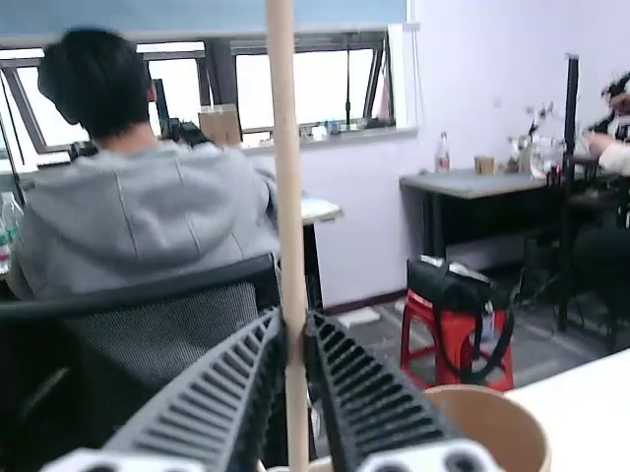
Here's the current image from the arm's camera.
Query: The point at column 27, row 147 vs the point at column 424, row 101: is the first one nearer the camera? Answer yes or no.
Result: yes
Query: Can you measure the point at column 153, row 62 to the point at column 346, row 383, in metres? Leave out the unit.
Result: 2.25
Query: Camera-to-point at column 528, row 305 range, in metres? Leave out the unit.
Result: 2.19
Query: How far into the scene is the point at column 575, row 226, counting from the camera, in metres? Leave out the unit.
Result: 2.03
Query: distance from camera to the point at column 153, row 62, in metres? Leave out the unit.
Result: 2.07
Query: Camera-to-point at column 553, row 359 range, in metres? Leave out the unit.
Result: 1.80
